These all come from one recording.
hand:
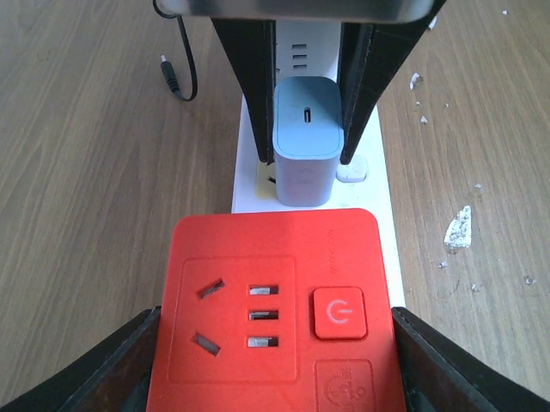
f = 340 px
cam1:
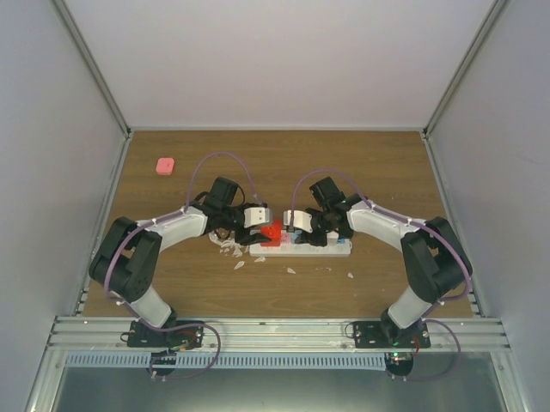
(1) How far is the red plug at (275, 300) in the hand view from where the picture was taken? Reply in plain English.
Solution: It's 3.3 inches away.
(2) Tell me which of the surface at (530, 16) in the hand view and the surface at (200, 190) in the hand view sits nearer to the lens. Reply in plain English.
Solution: The surface at (200, 190) in the hand view is closest.
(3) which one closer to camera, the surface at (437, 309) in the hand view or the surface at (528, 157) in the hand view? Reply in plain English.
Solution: The surface at (437, 309) in the hand view is nearer the lens.
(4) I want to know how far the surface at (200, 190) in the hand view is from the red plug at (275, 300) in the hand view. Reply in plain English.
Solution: About 5.3 inches, straight-line.
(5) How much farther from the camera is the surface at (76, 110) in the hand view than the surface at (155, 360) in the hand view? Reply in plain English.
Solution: I'd say 6.5 inches.
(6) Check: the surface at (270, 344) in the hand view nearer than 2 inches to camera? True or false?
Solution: False.
